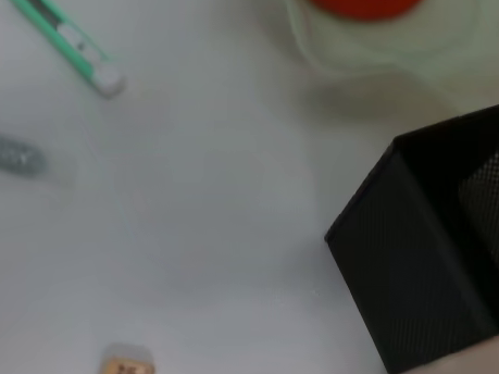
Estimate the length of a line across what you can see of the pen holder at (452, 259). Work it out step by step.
True size ≈ 7.1 cm
Edge pixels: (412, 132), (491, 337)
Size in pixels = √((491 − 412)² + (337 − 132)²) = 220 px
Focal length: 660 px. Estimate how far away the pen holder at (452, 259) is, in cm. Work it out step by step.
Depth = focal length × true size / size in pixels = 660 × 7.1 / 220 = 21.3 cm
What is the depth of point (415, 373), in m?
0.30
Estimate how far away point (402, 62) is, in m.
0.37
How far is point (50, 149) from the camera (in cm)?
33.7
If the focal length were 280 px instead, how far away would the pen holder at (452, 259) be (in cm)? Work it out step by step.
Depth = focal length × true size / size in pixels = 280 × 7.1 / 220 = 9.0 cm
